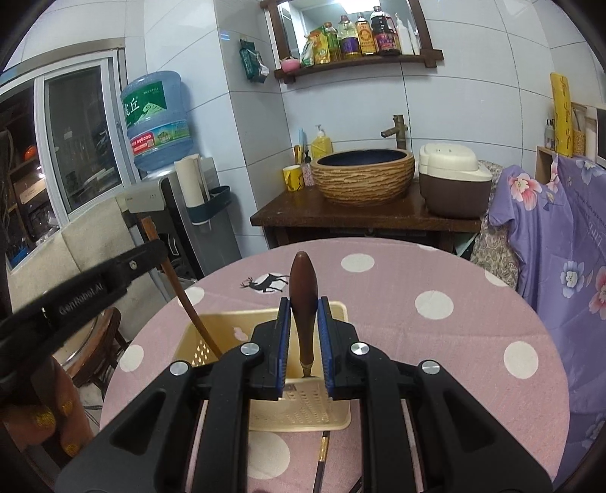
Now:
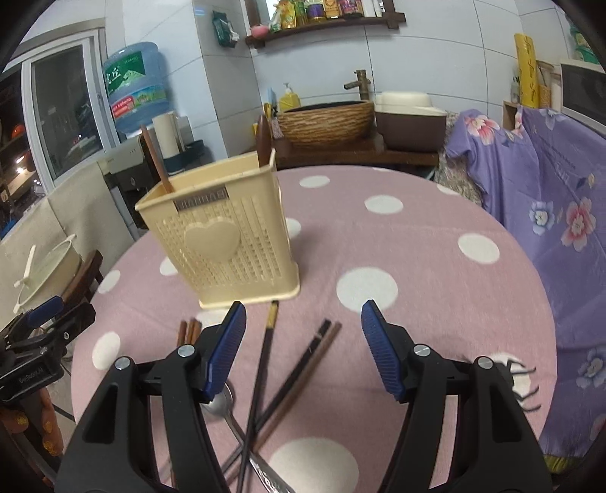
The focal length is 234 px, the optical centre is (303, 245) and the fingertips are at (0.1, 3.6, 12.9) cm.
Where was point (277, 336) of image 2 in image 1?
[328, 467]
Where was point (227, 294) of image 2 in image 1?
[275, 425]
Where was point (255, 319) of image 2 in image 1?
[305, 449]
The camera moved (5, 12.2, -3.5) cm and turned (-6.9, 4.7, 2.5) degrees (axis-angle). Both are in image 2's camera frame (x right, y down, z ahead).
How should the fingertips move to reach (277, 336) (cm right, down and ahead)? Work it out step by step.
In image 1: (328, 467)
Lens distortion: too large to triangulate
Depth by eye ≈ 22.8 cm
Right of the camera ≈ -2.7 cm
Down from the camera ≈ 9.4 cm
Offset = (right, down, depth) - fingertips = (-2.7, 9.4, 22.8) - (0.1, 3.6, 12.9) = (-2.8, 5.8, 9.9) cm
Between the fingers? no
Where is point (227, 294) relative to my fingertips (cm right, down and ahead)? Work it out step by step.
In image 1: (275, 425)
Lens distortion: too large to triangulate
Depth by eye ≈ 26.1 cm
Right of the camera ≈ -9.0 cm
Down from the camera ≈ 5.8 cm
Offset = (right, down, depth) - fingertips = (-9.0, 5.8, 26.1) - (0.1, 3.6, 12.9) = (-9.1, 2.2, 13.2) cm
Between the fingers? no
